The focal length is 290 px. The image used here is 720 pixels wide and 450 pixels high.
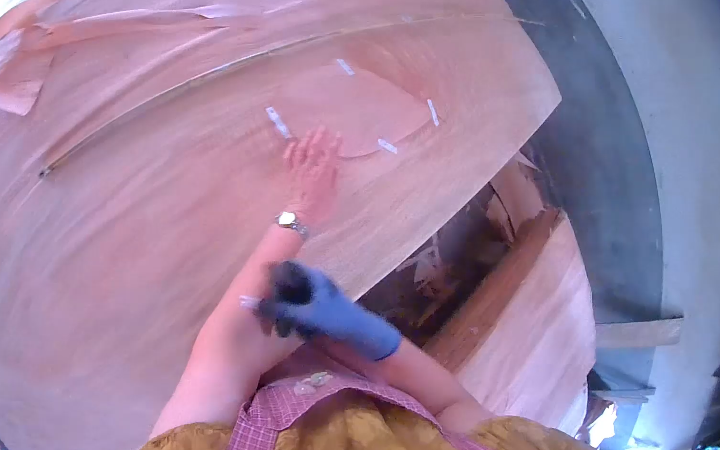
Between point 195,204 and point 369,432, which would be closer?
point 369,432

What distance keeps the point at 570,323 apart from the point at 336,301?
4.749 ft

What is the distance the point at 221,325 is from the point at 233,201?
240 mm

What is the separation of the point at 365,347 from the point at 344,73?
51.7 cm

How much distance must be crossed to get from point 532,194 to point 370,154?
1.845 m

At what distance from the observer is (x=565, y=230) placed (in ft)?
4.167

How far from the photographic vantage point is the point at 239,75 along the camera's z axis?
1.534 ft

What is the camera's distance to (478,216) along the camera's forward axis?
168.2cm

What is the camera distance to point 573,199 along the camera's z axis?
173.4 cm

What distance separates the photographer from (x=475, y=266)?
1.587 m

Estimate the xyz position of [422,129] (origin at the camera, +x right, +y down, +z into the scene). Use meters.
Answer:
(0.145, -0.217, 0.636)

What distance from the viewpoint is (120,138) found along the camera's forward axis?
0.359 m

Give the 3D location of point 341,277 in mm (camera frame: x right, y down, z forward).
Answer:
(-35, 103, 567)

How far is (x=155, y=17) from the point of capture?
41.6 centimetres

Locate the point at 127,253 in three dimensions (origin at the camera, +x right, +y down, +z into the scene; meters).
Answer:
(-0.385, 0.047, 0.373)

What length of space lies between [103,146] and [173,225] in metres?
0.202

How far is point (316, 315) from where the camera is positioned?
324mm

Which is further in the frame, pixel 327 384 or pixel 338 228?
pixel 338 228

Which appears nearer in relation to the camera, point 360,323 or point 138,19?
point 360,323

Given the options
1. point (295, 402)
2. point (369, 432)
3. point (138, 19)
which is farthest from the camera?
point (138, 19)

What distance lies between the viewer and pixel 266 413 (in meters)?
0.212

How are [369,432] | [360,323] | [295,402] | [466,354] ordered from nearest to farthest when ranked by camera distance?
1. [369,432]
2. [295,402]
3. [360,323]
4. [466,354]

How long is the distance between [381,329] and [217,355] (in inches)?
7.63
